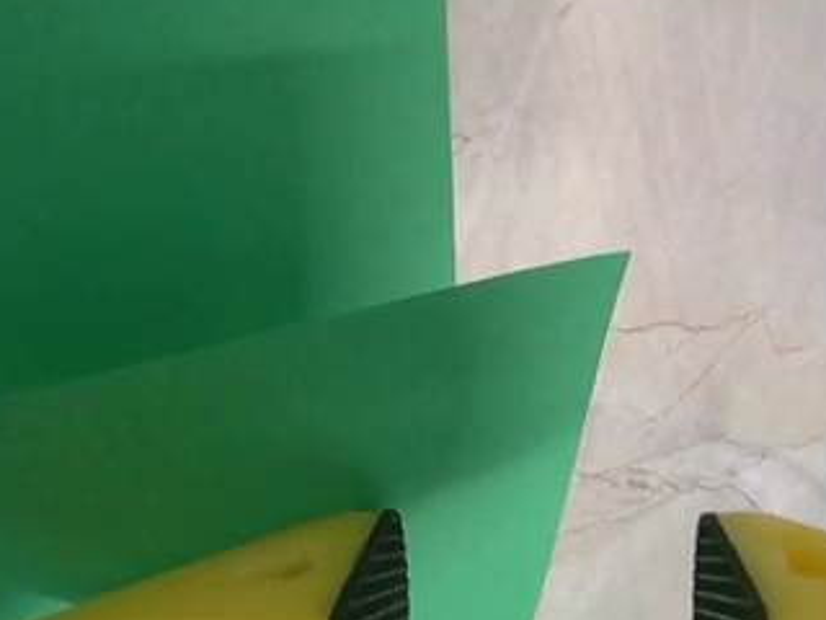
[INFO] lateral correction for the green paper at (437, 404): Left
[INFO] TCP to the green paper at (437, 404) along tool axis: 0.030 m
